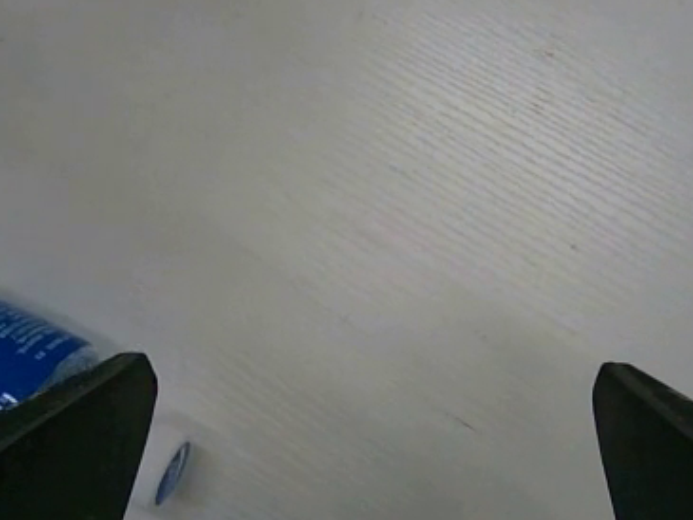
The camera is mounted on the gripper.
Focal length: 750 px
From where the picture was taken, point 600,484 is about 275 mm away.
The distance of point 422,515 from point 19,412 is about 205 mm.
The distance between the lens and point 73,224 is 316 mm.
Point 272,95 and point 416,397 sit about 135 mm from each other.
From point 600,484 to point 73,224 it is 237 mm.
The z-distance from the camera to point 416,397 is 289 mm.
In the depth comparison of point 422,515 and point 19,412, the closer one is point 19,412.
From where the picture was taken, point 631,177 is about 285 mm away.
